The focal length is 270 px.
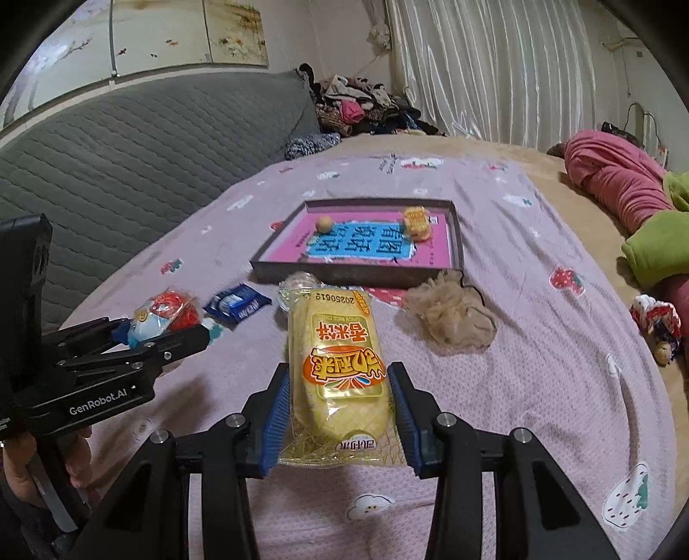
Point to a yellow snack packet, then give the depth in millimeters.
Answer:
(338,362), 107 millimeters

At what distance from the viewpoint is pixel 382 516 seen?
13.5 centimetres

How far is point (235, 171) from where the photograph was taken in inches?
36.82

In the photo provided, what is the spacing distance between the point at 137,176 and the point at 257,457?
0.88 m

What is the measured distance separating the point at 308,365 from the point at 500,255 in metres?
0.36

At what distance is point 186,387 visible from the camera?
0.802 feet

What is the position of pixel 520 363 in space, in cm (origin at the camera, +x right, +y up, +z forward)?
(17.1, -5.9, 20.6)

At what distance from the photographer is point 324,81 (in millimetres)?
1622

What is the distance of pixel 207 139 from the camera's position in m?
0.78

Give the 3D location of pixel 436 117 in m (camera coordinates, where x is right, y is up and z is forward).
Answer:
(0.867, 1.675, 1.878)

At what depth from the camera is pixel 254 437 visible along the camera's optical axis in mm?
69

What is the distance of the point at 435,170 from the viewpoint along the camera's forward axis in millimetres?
658

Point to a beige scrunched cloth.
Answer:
[450, 317]

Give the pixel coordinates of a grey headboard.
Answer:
[129, 151]

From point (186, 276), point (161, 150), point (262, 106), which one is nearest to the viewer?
point (186, 276)

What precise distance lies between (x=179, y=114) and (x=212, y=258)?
2.298ft

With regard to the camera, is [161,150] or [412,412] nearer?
[412,412]

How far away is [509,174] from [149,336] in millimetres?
900

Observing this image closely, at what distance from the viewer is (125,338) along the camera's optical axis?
151 millimetres

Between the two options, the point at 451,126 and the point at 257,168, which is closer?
the point at 257,168
